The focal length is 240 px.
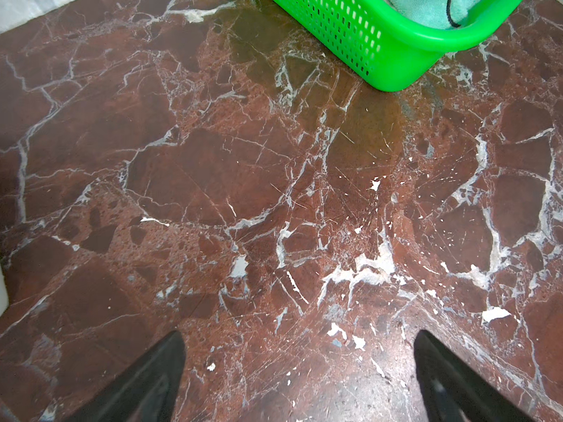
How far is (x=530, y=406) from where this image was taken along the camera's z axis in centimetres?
19.0

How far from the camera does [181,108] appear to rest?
0.881 ft

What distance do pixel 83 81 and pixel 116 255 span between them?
19.0 centimetres

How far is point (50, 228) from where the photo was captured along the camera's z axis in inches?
9.31

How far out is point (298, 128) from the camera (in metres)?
0.261

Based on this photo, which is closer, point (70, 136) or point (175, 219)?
point (175, 219)

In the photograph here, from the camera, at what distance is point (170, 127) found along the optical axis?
26.3cm

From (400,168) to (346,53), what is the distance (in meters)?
0.134

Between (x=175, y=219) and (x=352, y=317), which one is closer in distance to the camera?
(x=352, y=317)

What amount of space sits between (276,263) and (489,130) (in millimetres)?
284

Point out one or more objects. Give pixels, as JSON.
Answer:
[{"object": "green basket", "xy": [383, 36]}]

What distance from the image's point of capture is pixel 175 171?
0.250 meters

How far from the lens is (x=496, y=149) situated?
0.253 m

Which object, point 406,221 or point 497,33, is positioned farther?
point 497,33

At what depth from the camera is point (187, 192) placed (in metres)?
0.244

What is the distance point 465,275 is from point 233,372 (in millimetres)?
229

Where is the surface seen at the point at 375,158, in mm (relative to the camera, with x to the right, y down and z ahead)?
(103, -54, 252)

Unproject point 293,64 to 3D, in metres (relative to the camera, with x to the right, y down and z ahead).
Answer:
(0.015, -0.164, 0.284)
